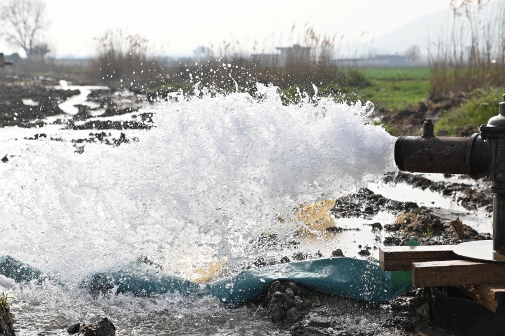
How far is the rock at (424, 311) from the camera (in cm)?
396.7
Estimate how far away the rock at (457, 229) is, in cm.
539.5
